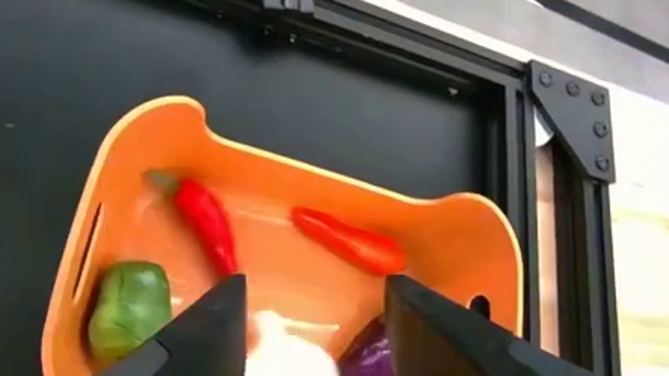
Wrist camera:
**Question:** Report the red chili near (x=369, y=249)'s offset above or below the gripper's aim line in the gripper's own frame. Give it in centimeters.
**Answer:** 3.4 cm down.

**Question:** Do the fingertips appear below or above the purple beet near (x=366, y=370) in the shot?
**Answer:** Above.

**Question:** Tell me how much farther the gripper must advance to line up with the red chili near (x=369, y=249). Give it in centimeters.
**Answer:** Around 10.1 cm.

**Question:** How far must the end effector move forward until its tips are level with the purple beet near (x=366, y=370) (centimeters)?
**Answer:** Around 6.4 cm.

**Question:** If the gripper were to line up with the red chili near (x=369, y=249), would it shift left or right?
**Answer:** Right.

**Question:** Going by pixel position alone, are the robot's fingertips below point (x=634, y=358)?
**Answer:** No.

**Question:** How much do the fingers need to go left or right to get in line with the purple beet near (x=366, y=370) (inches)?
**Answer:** 0.9 in right.

